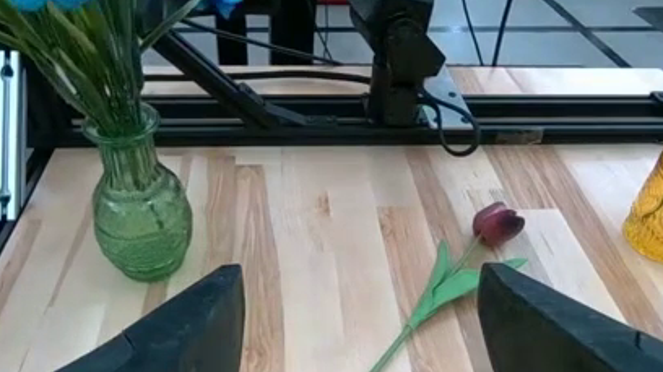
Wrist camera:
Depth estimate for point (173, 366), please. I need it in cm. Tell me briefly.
Point (173, 366) sits 6.5 centimeters from the camera.

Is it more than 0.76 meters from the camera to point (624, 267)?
No

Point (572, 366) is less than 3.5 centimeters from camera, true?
No

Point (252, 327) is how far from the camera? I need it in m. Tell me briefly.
Relative to the camera, point (252, 327) sits at a depth of 0.383 meters.

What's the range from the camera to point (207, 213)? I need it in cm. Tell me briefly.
Along the camera's viewing axis, point (207, 213) is 47.5 centimeters out.

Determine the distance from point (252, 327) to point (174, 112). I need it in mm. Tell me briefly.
In the real scene, point (252, 327) and point (174, 112) are separated by 294 millimeters, point to point.

